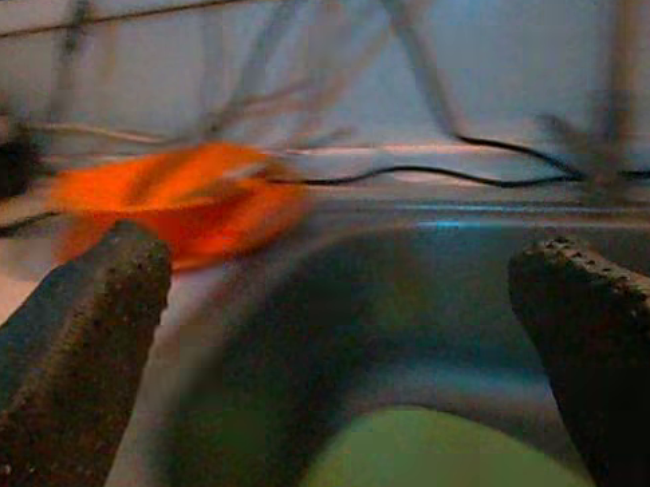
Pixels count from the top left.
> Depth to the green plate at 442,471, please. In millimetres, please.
400 mm
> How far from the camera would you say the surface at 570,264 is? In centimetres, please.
8.6 cm
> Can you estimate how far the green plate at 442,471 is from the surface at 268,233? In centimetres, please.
21.8 cm
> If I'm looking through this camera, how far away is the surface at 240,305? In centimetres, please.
35.7 cm
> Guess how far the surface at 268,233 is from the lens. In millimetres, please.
426 mm
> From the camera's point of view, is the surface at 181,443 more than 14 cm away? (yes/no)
yes
